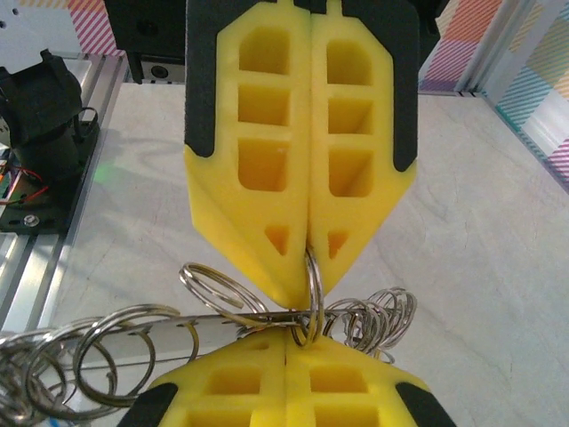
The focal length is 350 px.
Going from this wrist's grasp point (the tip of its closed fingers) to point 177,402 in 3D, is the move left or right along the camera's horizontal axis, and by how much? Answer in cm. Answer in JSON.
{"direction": "left", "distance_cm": 1.9}

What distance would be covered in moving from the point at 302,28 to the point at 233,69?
1.8 cm

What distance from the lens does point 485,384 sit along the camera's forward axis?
337 mm

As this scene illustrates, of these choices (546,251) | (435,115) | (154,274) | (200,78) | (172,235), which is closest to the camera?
(200,78)

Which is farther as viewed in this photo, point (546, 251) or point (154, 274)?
point (546, 251)

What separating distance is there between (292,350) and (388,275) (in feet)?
1.162

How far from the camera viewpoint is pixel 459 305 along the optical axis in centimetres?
39.1

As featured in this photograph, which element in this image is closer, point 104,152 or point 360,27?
point 360,27

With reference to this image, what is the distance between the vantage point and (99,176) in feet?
1.474

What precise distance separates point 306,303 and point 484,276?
0.428 meters

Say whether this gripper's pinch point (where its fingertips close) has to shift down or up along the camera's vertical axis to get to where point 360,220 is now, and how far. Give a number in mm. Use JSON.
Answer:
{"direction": "up", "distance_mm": 34}

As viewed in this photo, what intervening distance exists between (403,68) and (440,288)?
381 millimetres

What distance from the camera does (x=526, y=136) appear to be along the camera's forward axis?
656mm

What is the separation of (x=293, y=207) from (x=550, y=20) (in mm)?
803

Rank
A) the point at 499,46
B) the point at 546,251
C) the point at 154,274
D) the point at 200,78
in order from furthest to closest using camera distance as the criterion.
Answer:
the point at 499,46
the point at 546,251
the point at 154,274
the point at 200,78

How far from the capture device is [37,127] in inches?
13.74

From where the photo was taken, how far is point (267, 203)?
0.068 meters

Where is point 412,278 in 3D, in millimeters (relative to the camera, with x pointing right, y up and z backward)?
(155, -75, -407)

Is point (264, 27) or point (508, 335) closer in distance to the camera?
point (264, 27)

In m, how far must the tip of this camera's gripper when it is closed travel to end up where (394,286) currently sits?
0.332

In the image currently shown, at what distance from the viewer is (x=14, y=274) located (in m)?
0.350

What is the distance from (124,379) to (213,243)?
28.6 centimetres

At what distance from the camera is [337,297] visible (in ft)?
1.244

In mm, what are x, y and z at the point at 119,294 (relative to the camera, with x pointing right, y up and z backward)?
(-162, -81, -351)

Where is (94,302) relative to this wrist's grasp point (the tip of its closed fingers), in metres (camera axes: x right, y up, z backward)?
(-0.185, -0.051, -0.250)

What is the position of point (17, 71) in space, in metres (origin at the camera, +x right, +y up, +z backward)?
(-0.242, 0.132, -0.319)

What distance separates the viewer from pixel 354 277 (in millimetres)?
398
